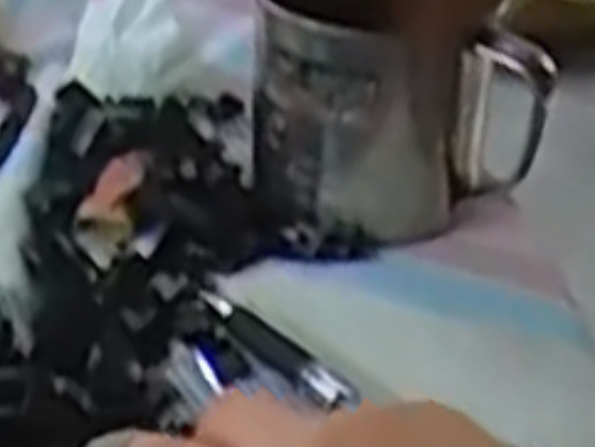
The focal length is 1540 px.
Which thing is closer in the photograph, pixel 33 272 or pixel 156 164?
pixel 33 272

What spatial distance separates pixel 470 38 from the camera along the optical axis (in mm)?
565

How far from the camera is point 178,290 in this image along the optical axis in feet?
1.770

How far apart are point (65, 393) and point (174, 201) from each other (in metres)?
0.150

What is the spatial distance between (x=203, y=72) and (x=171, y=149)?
6.3cm

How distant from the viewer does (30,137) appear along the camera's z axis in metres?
0.614

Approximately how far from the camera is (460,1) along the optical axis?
0.579 meters

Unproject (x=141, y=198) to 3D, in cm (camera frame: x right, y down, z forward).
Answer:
(-5.9, -0.9, 58.7)

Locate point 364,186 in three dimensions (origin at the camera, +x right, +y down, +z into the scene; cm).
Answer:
(2.5, -1.4, 56.9)

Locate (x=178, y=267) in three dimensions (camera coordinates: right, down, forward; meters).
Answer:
(-0.042, 0.016, 0.553)

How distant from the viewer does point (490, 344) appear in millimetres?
535

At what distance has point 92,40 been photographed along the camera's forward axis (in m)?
0.637

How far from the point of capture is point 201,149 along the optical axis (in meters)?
0.624

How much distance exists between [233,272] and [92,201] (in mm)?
63

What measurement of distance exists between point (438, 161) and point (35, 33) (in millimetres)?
218

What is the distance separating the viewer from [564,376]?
52.5 centimetres

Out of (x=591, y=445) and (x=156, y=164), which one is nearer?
(x=591, y=445)

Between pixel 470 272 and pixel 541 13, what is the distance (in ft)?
6.040

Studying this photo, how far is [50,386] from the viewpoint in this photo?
0.450 m

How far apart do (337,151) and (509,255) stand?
7.5cm
